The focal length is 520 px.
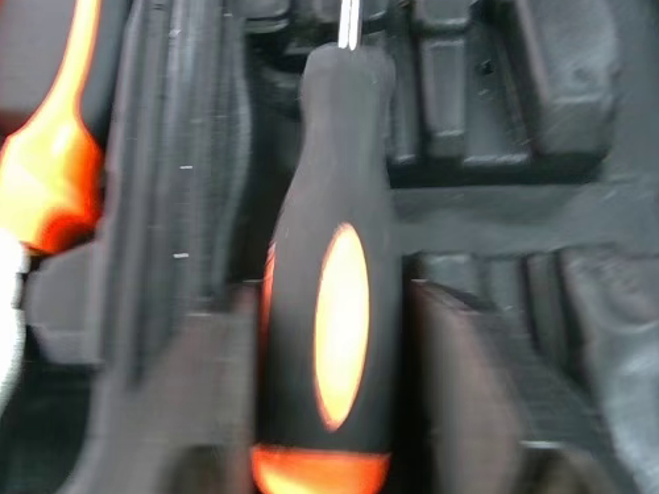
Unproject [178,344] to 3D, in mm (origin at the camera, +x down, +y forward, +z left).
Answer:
(14, 71, 21)

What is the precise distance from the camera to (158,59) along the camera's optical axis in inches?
4.39

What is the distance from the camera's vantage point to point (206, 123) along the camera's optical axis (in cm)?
10.8

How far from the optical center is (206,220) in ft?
0.335

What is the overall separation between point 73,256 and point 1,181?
22 mm

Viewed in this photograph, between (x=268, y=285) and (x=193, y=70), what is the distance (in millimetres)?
56

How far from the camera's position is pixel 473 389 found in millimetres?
69

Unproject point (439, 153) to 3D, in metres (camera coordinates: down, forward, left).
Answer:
(-0.020, 0.115, -0.024)

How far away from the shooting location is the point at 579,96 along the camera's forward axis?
0.375 feet

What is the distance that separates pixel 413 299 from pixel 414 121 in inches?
1.78

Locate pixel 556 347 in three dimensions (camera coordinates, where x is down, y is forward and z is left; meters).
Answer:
(0.020, 0.104, -0.044)

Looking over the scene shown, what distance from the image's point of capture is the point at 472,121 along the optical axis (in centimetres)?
12.0

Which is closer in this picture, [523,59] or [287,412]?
[287,412]

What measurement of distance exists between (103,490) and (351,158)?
0.195ft

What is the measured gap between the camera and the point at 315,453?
0.074 m

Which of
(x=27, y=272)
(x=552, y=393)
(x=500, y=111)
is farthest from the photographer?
(x=500, y=111)

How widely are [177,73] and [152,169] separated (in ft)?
0.076

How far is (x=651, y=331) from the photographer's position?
10.2cm

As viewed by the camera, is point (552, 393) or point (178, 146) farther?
point (178, 146)

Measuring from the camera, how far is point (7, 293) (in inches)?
3.86

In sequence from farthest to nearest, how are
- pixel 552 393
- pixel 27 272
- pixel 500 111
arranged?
1. pixel 500 111
2. pixel 27 272
3. pixel 552 393

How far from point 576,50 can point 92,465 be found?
4.91 inches

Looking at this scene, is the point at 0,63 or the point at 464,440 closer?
the point at 464,440
